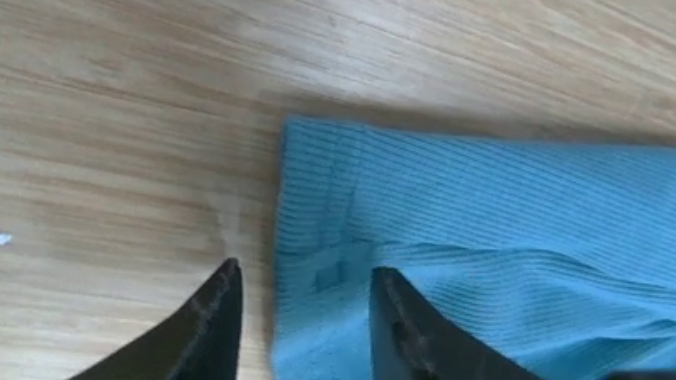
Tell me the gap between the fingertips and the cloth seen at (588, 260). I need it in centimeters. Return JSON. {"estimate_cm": 7.5}
